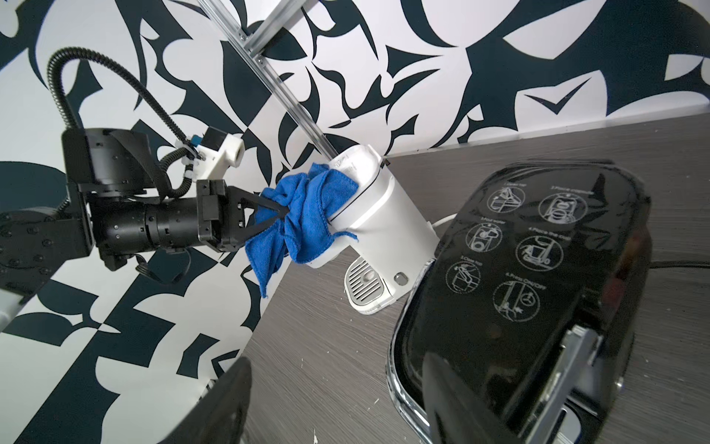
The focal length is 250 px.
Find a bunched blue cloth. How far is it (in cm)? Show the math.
Position in the image: (307, 204)
Opposite edges: (247, 254), (358, 185)
Size in pixels = sqrt((358 - 247)**2 + (254 - 185)**2) = 131 px
Physical size ~ 16.7 cm
Depth = focal length * physical size / size in pixels = 250 * 16.7 / 131 = 31.9 cm
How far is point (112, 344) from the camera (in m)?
0.54
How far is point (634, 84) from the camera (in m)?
0.37
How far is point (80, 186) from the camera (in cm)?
24.4
